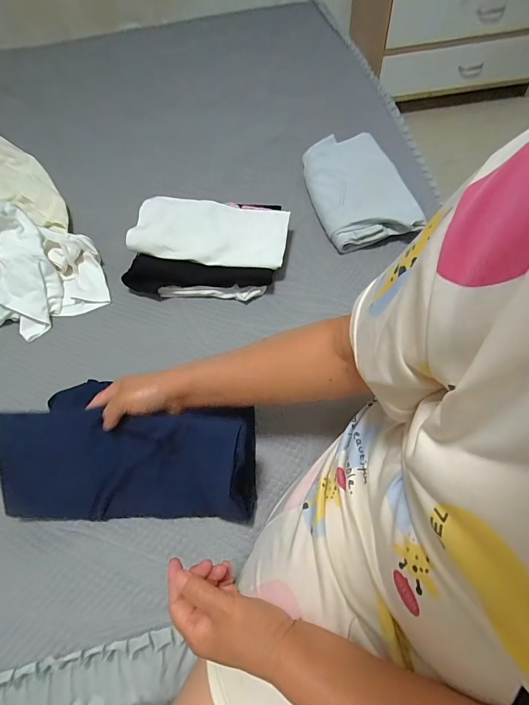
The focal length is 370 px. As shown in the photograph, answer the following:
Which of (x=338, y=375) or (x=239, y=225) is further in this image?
(x=239, y=225)

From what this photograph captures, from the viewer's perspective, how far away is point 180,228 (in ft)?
2.152

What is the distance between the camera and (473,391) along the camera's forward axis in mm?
202

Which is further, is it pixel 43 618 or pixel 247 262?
pixel 247 262

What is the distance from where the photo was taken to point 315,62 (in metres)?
0.958

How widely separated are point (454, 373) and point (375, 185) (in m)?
0.588

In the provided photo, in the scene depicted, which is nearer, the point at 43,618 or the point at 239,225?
the point at 43,618

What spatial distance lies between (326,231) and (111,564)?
0.643 m

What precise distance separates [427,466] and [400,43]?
198.7 centimetres

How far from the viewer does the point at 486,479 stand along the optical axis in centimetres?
22.8

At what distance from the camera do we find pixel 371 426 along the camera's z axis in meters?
0.423

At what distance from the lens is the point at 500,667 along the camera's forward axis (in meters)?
0.262

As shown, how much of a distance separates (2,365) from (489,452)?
2.313 feet

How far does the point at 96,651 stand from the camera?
1.385 feet

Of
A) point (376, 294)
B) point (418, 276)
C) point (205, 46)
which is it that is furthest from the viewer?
point (205, 46)

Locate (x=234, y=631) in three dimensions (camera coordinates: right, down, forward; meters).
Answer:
(-0.026, 0.239, 0.317)

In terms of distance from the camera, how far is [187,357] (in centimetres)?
63.6

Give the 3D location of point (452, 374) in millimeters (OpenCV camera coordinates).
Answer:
(115, 13, 226)

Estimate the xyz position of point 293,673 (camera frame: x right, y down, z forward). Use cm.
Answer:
(2.4, 26.3, 30.3)

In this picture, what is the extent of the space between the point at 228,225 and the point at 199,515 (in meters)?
0.477

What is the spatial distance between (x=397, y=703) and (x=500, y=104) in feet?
7.209

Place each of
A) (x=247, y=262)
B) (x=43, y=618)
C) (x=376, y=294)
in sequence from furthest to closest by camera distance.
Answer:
1. (x=247, y=262)
2. (x=43, y=618)
3. (x=376, y=294)

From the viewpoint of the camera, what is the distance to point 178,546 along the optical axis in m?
0.481
